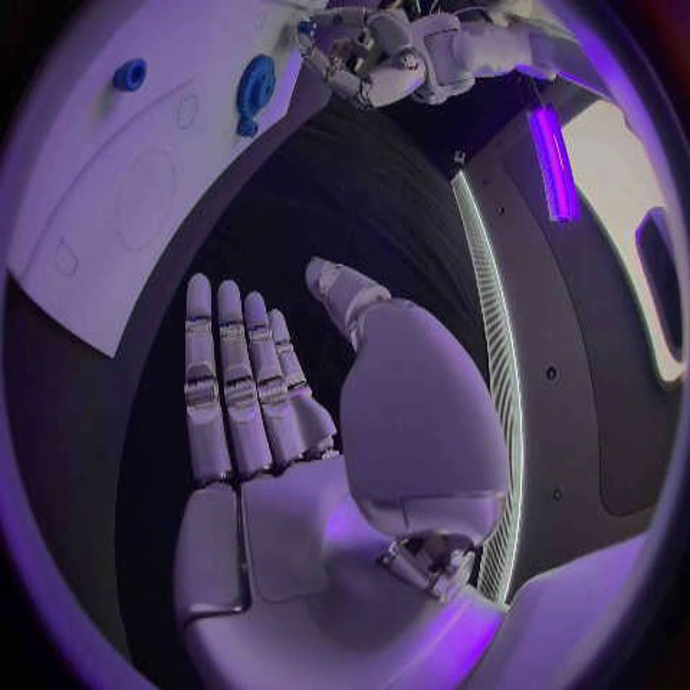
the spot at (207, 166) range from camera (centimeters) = 14.3
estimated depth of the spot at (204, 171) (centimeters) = 14.3
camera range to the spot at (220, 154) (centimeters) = 15.3
